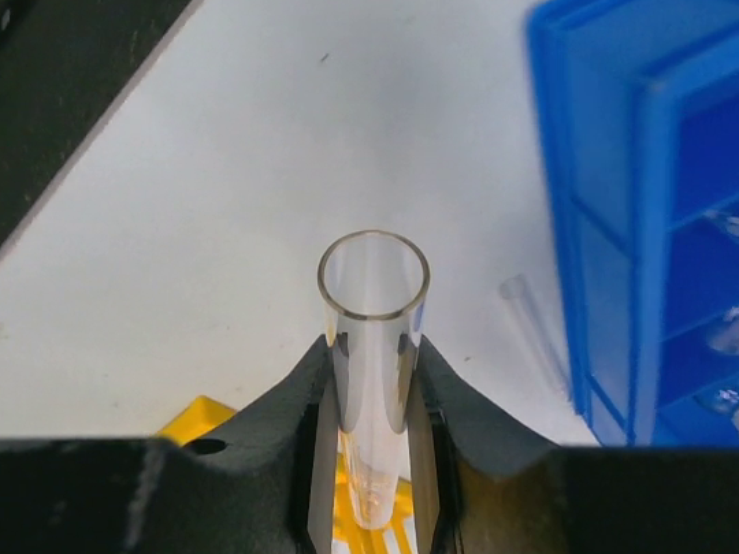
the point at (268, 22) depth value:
7.6in
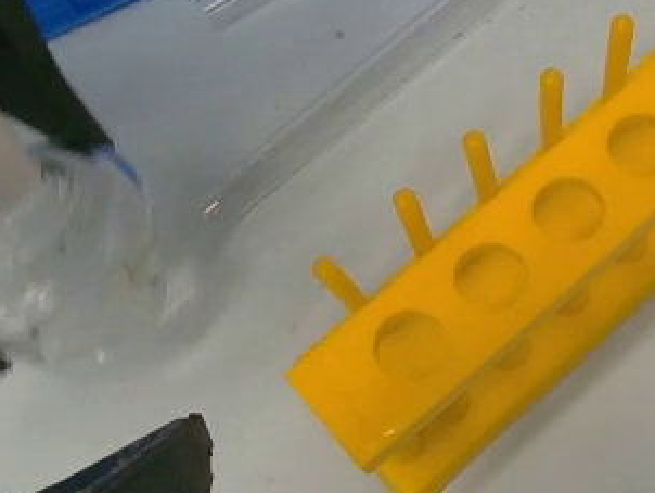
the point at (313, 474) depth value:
13.2in
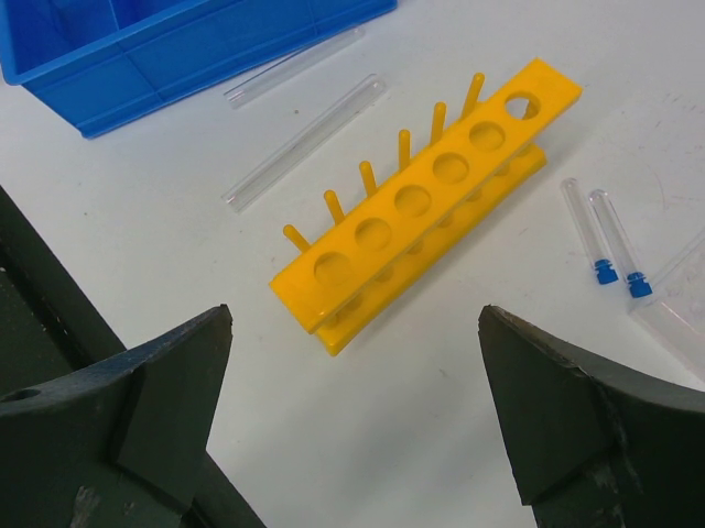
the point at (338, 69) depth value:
16.2in
